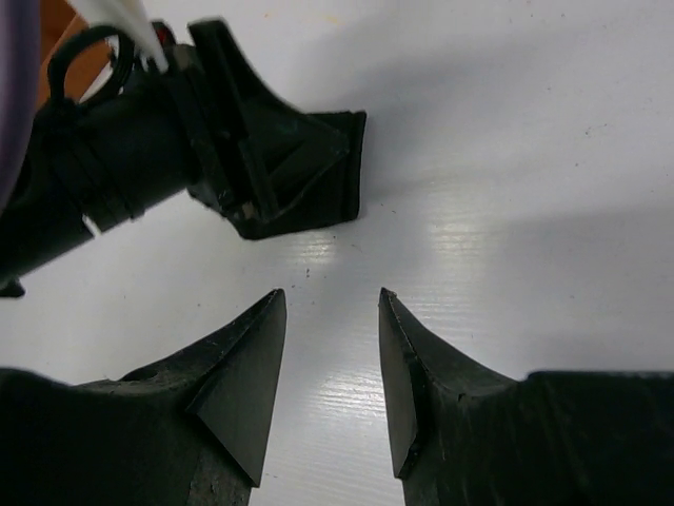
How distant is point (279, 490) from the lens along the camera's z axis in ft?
0.960

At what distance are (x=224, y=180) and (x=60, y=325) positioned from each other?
0.383 m

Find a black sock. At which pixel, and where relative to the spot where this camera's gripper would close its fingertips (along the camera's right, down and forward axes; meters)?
[339, 198], offset (0.001, -0.054, 0.135)

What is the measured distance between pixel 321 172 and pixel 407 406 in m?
0.199

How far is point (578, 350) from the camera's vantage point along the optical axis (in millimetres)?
209

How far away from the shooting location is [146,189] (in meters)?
0.197

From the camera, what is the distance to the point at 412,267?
0.849 ft

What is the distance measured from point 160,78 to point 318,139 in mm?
92

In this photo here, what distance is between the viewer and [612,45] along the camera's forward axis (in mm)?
215

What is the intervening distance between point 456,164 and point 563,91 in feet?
0.225

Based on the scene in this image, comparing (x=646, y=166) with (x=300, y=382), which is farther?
(x=300, y=382)

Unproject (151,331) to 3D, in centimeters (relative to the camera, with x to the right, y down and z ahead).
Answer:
(-17.9, 7.4, 38.0)

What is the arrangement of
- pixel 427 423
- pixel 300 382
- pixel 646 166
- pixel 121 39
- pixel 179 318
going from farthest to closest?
1. pixel 179 318
2. pixel 300 382
3. pixel 646 166
4. pixel 121 39
5. pixel 427 423

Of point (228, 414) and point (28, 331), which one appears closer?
point (228, 414)

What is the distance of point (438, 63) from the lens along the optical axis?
0.263 m

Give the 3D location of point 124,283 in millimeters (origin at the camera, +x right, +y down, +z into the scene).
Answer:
(-219, 32, 408)

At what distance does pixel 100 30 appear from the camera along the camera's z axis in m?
0.173

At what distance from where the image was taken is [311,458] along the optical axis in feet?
0.925
